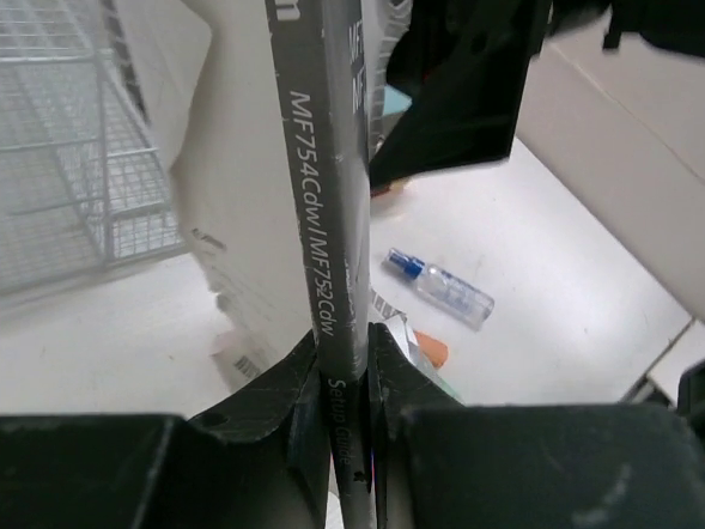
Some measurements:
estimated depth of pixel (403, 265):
52.5 centimetres
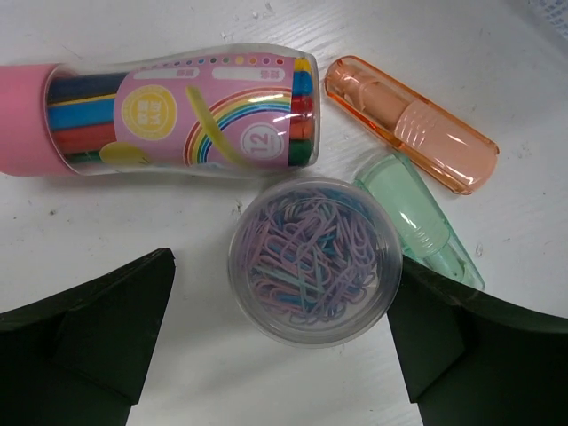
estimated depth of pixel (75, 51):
15.1 centimetres
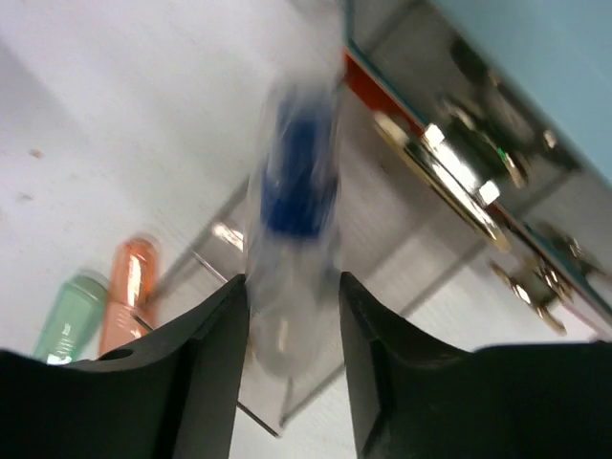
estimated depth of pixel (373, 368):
7.6 centimetres
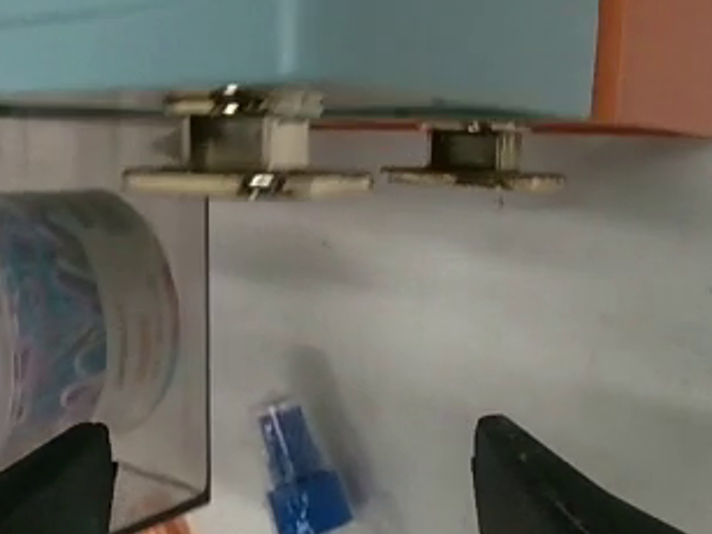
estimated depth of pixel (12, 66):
11.9 centimetres
